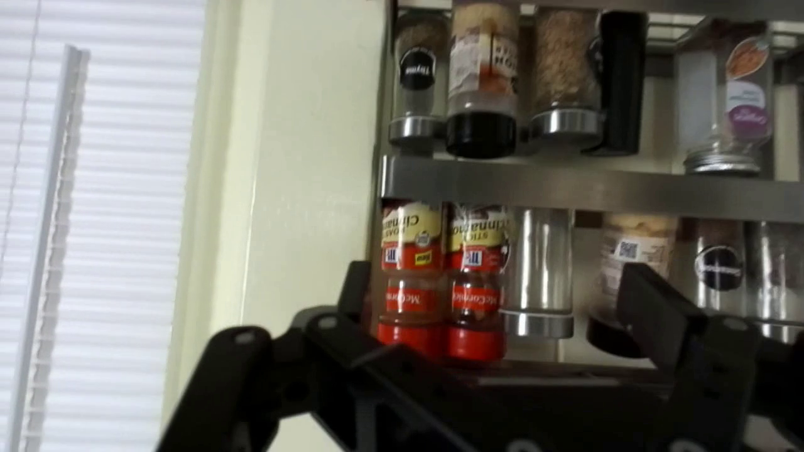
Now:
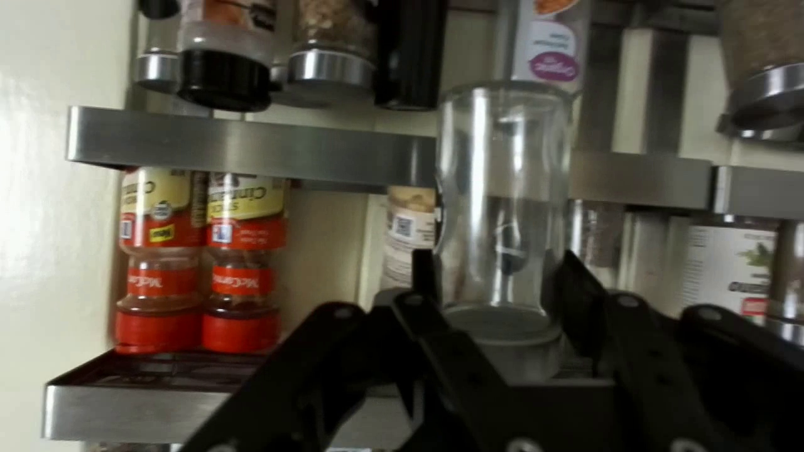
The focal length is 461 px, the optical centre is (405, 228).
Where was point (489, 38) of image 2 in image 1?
[663, 96]
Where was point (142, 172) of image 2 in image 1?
[402, 209]
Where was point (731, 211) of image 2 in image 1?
out of view
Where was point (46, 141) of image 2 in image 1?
[314, 187]
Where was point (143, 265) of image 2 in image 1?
[402, 285]
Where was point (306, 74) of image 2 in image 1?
[552, 128]
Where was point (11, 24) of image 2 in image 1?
[291, 98]
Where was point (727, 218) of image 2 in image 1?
out of view
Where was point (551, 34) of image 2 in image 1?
[744, 91]
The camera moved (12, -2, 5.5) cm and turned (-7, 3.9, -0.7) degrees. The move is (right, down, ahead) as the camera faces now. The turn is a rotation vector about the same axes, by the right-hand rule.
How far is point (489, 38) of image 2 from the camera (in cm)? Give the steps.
Same point in image 1: (663, 96)
Lens distortion: small
Corrected for the turn = (663, 96) rotated by (7, -3.9, 0.7) degrees = (635, 42)
Shift in x = 635 - 489 = 146 px
Pixels from centre = 635 - 405 = 230 px
Depth = (focal length · move right - pixels from centre · move ahead) / shift = (461 · 12 - 230 · 5.5) / 146 = (5532 - 1265) / 146 = 4267 / 146 = 29.2 cm
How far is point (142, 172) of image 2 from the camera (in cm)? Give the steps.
Same point in image 1: (402, 209)
Lens distortion: small
Corrected for the turn = (402, 209) rotated by (7, -3.9, 0.7) degrees = (371, 152)
Shift in x = 371 - 142 = 229 px
Pixels from centre = 371 - 405 = -34 px
Depth = (focal length · move right - pixels from centre · move ahead) / shift = (461 · 12 - (-34) · 5.5) / 229 = (5532 - (-187)) / 229 = 5719 / 229 = 25.0 cm
